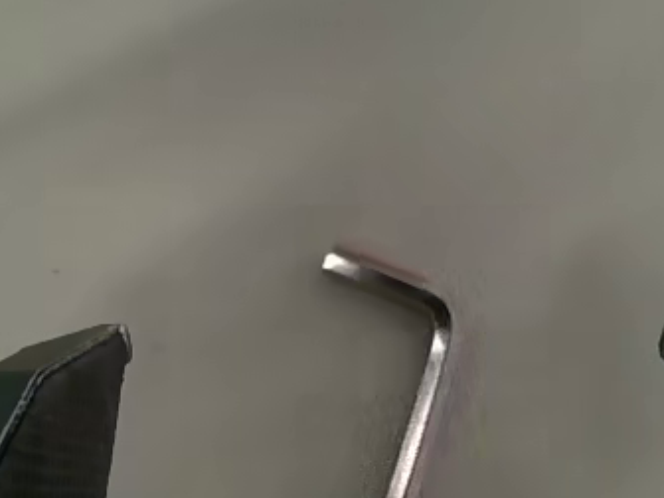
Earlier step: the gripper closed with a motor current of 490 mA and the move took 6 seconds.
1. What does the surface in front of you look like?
It is a plain, smooth, greyish surface with soft shadows on it.
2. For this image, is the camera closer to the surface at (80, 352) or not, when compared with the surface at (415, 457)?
Yes.
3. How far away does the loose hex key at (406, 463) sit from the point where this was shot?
127 mm.
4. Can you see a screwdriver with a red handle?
No, there isn't one.
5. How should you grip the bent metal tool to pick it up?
Close the jaws across its long arm.
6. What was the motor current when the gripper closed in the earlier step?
490 mA
